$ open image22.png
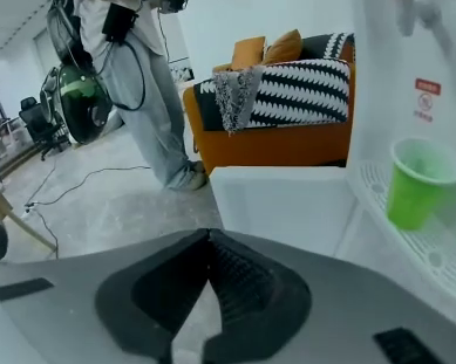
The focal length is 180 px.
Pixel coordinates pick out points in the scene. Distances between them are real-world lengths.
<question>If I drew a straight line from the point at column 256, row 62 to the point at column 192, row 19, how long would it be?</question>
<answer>147.2 centimeters</answer>
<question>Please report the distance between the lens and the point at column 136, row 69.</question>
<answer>58.7 centimeters</answer>
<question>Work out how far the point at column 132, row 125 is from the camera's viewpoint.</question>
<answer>74.8 centimeters</answer>
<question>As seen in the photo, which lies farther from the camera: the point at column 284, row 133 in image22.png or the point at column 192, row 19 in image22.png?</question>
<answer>the point at column 192, row 19 in image22.png</answer>
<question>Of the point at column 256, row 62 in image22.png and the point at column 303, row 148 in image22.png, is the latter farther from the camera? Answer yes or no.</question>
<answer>no</answer>
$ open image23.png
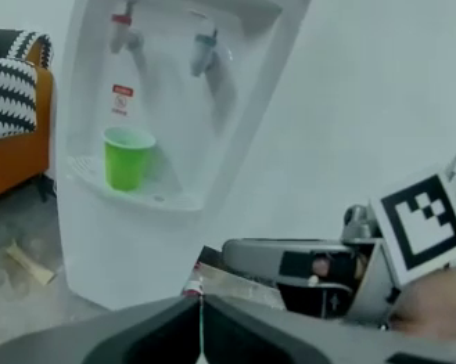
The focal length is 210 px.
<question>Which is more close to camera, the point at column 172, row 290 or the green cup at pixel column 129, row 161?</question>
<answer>the green cup at pixel column 129, row 161</answer>
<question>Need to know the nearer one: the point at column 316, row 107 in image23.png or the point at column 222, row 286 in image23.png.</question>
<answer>the point at column 316, row 107 in image23.png</answer>
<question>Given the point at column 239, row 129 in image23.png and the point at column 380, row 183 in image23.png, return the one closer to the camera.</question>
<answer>the point at column 239, row 129 in image23.png</answer>
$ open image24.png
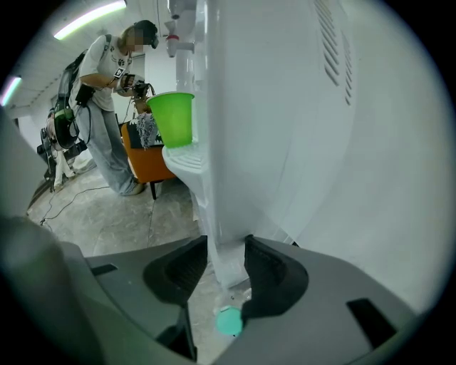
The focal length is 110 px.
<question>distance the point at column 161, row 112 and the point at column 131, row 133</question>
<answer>57.3 centimeters</answer>
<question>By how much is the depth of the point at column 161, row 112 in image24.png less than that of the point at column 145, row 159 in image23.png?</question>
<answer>15.3 centimeters</answer>
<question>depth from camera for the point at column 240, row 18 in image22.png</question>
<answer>182.4 centimeters</answer>
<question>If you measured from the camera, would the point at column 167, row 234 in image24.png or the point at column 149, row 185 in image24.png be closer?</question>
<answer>the point at column 167, row 234 in image24.png</answer>
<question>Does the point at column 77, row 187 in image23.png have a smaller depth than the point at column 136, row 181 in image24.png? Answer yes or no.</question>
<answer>yes</answer>
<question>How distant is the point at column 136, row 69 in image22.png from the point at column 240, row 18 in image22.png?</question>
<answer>226.4 centimeters</answer>
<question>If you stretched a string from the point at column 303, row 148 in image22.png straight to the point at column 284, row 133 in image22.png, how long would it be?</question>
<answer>11.3 centimeters</answer>
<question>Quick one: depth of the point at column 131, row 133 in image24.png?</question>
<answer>44.9 centimeters</answer>
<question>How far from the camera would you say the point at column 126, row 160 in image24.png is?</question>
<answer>76.6 centimeters</answer>
